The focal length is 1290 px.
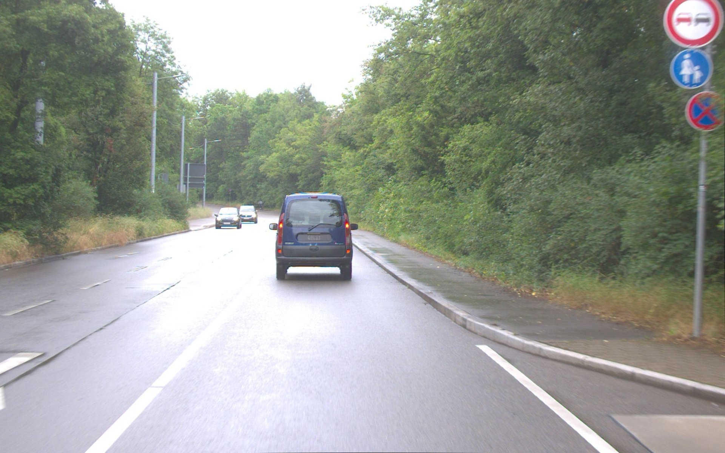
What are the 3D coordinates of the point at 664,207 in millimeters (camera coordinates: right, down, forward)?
(4068, -192, 17310)

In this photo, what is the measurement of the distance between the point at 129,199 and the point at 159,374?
4417 centimetres

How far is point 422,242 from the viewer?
48.5m

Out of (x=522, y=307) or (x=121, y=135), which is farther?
(x=121, y=135)

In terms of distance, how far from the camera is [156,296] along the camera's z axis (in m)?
21.8

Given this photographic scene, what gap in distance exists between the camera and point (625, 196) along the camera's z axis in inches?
800

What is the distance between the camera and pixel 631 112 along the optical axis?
2022 cm

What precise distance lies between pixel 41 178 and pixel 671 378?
26.6m

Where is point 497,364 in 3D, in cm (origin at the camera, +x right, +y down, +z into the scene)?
(138, 142, 1300)

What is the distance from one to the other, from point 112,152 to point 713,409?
4423 cm

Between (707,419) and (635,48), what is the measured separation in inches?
503

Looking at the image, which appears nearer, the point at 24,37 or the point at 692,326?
the point at 692,326

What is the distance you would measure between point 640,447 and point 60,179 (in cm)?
2798

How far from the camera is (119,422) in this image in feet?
30.3

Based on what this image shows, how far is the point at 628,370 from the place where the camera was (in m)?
11.6

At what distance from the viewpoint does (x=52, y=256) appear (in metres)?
35.4

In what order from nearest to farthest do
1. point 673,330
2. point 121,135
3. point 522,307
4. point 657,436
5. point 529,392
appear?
point 657,436
point 529,392
point 673,330
point 522,307
point 121,135

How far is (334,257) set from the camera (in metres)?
26.3

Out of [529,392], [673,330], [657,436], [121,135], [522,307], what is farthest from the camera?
[121,135]

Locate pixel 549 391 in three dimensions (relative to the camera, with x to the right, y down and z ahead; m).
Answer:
(1.60, 1.42, 10.90)

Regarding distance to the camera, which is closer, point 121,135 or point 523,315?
point 523,315

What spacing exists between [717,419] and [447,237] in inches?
1250

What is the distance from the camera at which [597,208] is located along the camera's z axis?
19.8 m
